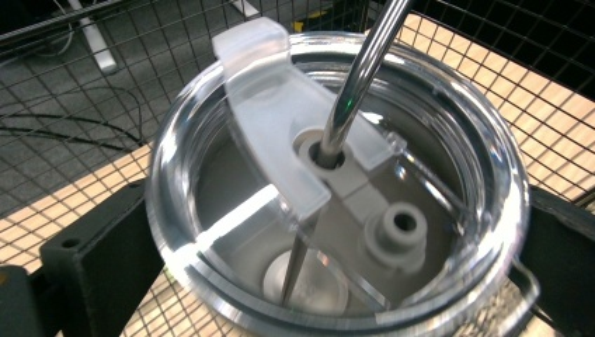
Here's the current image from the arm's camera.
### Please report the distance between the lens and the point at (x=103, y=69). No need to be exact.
4 feet

